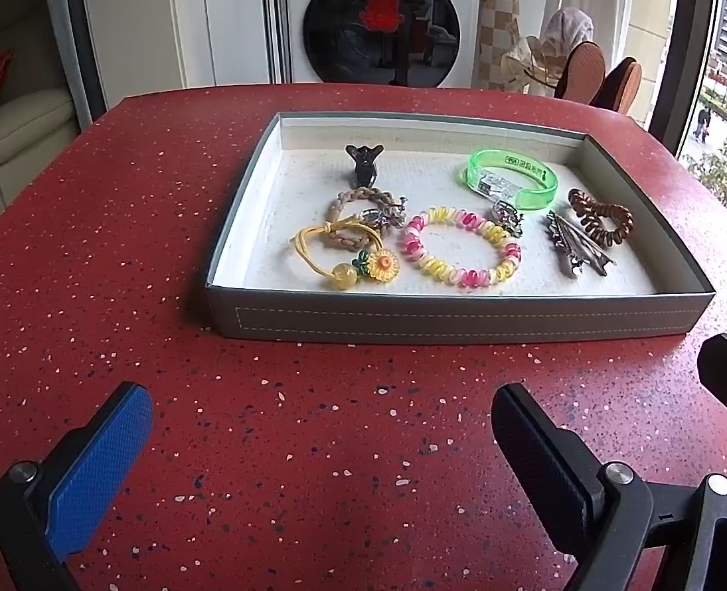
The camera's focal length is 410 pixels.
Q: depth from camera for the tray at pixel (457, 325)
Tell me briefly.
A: Looks like 0.187 metres.
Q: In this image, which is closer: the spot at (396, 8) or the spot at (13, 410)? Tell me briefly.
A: The spot at (13, 410).
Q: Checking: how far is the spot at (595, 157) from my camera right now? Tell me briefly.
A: Maybe 0.315 metres.
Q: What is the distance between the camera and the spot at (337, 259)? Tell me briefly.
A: 0.238 metres or so.
